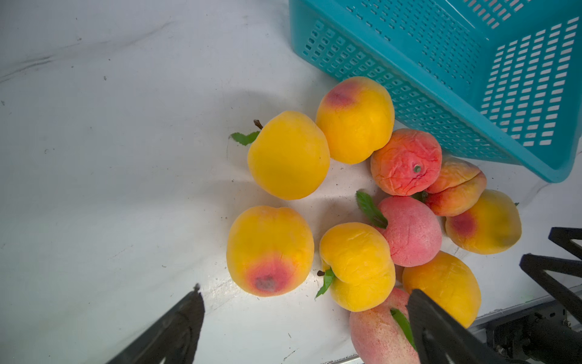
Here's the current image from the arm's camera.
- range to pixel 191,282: 202 millimetres
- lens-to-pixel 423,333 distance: 80 millimetres
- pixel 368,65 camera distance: 184 millimetres
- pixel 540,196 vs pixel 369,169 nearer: Pixel 369,169
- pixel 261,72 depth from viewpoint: 222 millimetres
